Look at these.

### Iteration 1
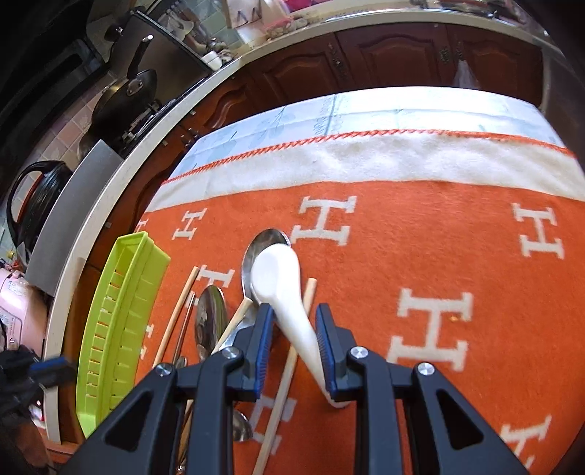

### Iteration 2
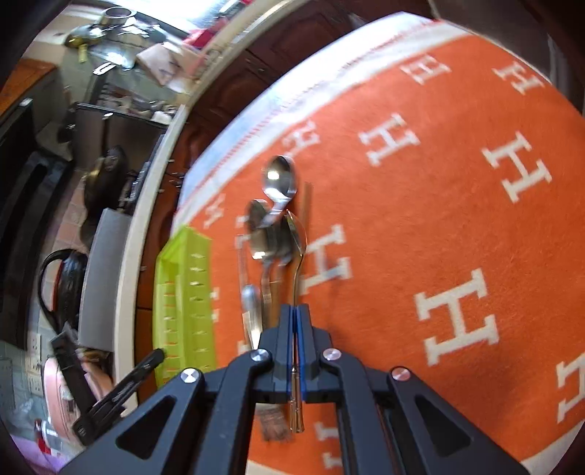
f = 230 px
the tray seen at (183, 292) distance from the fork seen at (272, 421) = 6.7in
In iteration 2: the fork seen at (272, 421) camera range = 6.0in
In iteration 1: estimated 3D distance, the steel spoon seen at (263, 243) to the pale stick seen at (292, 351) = 3.2in
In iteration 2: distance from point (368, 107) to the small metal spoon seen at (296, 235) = 6.0in
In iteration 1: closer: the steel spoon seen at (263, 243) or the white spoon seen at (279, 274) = the white spoon
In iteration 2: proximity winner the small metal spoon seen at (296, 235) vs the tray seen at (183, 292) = the small metal spoon
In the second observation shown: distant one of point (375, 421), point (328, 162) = point (328, 162)
